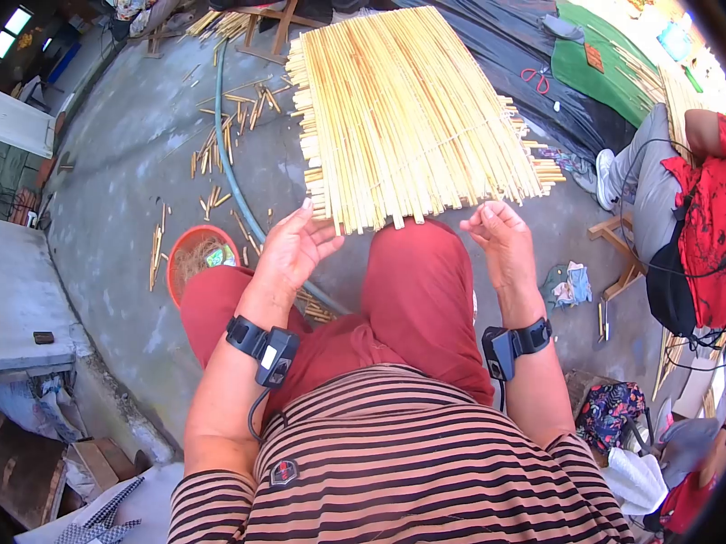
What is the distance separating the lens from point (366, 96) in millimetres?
439

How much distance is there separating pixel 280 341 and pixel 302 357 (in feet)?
0.502

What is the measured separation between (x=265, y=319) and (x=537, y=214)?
31.77 inches

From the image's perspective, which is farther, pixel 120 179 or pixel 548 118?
pixel 120 179

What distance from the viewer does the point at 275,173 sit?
0.779 metres

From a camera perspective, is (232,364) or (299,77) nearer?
(232,364)

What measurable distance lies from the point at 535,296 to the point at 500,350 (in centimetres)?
7.8

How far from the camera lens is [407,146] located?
40.8cm

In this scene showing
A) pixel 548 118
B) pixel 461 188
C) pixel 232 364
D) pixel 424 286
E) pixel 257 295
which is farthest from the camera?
pixel 548 118

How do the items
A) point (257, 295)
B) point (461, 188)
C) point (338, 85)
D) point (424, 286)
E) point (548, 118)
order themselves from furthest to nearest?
point (548, 118) > point (338, 85) > point (461, 188) > point (424, 286) > point (257, 295)

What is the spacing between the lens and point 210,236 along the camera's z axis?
0.722 m

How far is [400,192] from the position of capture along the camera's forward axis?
0.381m

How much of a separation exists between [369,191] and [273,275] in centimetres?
17.7

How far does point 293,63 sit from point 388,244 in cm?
51.8

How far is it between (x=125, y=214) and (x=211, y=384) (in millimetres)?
1073

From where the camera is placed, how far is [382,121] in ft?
1.382

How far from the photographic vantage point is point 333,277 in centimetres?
75.0

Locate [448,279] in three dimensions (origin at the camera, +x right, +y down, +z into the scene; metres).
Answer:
(0.116, 0.011, 0.366)

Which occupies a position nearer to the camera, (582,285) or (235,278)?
(235,278)

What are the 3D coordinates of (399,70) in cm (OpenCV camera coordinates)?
(8.1, -40.8, 45.3)

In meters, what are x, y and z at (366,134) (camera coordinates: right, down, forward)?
(0.007, -0.222, 0.414)

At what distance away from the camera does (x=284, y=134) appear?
796mm

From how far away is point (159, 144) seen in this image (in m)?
0.847
